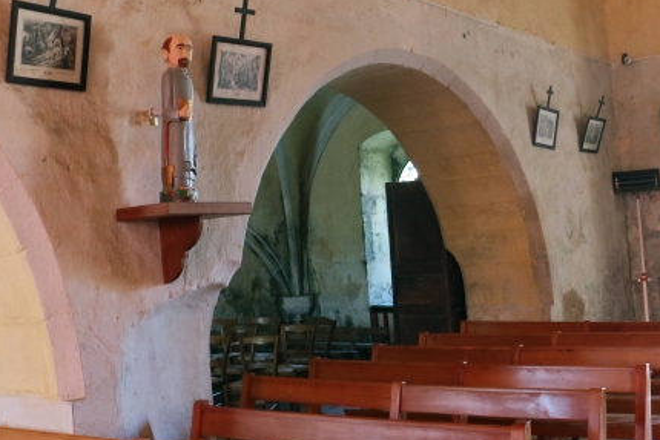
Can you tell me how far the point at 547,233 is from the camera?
24.5 feet

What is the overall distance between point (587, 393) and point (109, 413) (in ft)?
6.66

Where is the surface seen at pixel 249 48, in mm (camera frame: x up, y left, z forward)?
(922, 432, 4696)

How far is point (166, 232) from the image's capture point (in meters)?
4.08

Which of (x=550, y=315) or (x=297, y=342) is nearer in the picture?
(x=550, y=315)

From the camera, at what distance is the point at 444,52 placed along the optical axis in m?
6.44

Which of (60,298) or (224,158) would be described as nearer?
(60,298)

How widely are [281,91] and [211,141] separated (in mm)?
632

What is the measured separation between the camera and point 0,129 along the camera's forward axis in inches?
142

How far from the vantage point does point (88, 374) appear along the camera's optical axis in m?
3.81

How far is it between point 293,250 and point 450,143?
170 inches

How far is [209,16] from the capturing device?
4560 mm

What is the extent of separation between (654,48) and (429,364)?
18.8 feet

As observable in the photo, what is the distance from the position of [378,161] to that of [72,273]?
296 inches

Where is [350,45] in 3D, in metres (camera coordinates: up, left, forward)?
(1.10, -0.13, 5.49)

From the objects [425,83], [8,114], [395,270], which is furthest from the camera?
[395,270]

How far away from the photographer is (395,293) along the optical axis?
8.79 m

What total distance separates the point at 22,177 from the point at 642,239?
22.4 ft

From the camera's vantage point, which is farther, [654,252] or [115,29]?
[654,252]

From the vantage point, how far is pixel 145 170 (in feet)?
13.7

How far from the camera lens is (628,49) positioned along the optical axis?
8963 millimetres

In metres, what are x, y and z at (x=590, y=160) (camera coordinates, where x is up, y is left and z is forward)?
(0.58, -2.50, 8.50)

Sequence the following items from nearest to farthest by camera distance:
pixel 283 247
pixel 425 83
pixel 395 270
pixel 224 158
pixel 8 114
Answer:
pixel 8 114 < pixel 224 158 < pixel 425 83 < pixel 395 270 < pixel 283 247
